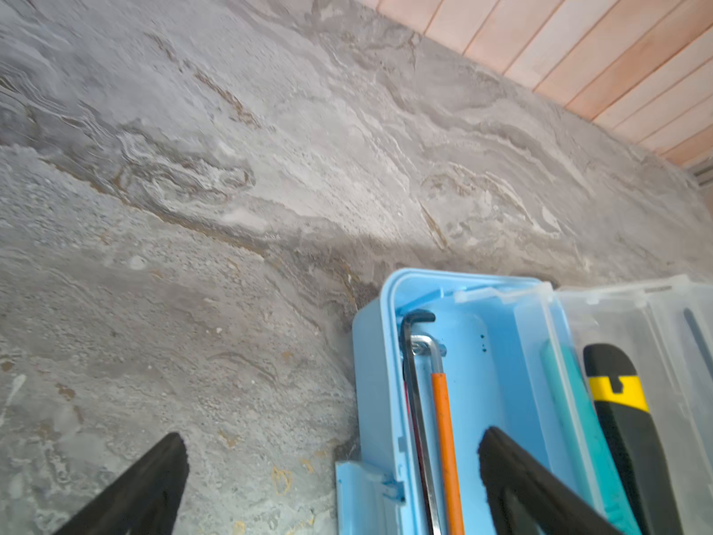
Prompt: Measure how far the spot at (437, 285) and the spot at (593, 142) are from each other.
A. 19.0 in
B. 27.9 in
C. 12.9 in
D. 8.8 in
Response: A. 19.0 in

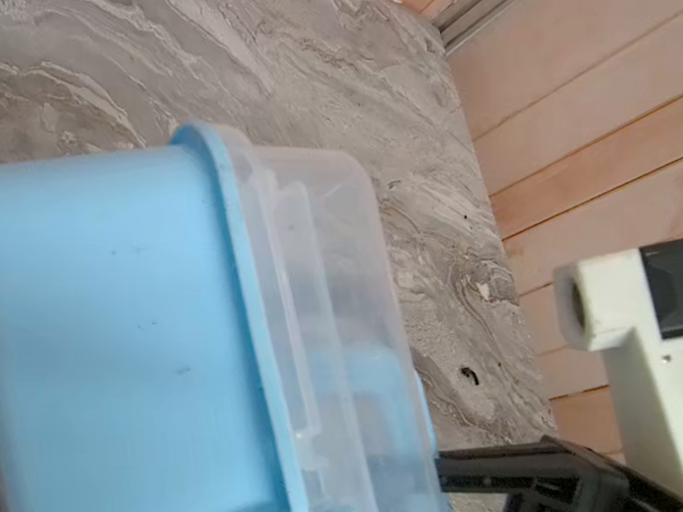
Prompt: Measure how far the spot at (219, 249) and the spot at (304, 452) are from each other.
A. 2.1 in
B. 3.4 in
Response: A. 2.1 in

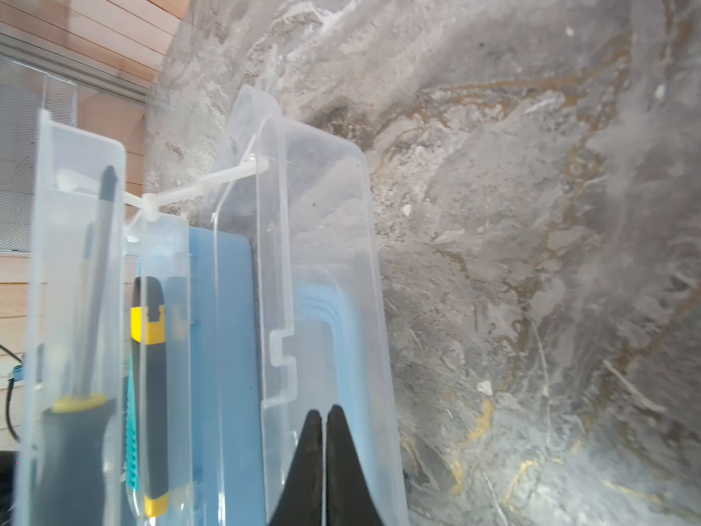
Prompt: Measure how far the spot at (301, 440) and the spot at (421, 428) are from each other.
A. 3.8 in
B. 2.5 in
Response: A. 3.8 in

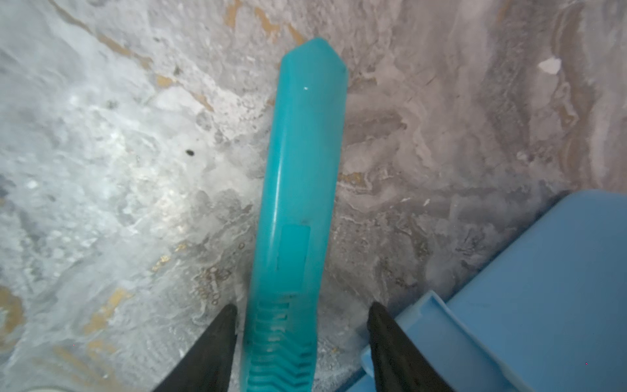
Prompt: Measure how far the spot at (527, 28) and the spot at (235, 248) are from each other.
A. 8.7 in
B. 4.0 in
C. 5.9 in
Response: C. 5.9 in

